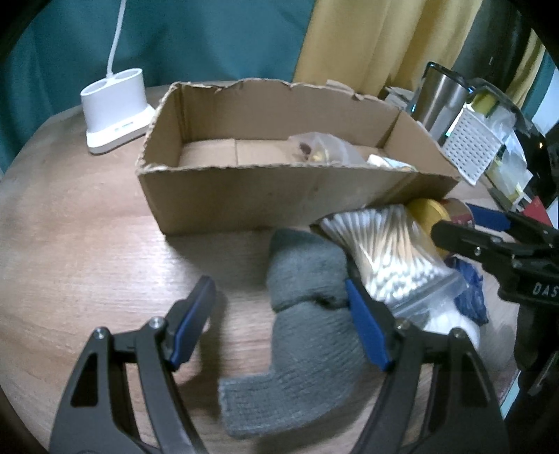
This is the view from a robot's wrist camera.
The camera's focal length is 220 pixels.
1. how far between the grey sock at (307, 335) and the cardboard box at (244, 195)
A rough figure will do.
roughly 0.08 m
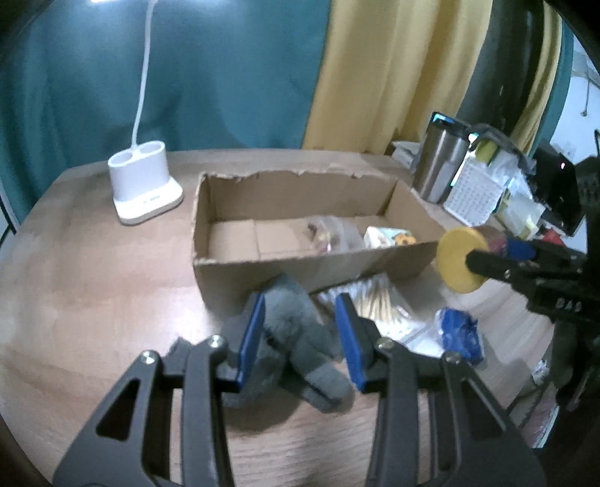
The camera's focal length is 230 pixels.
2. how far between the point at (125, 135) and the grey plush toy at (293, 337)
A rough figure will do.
roughly 0.50 m
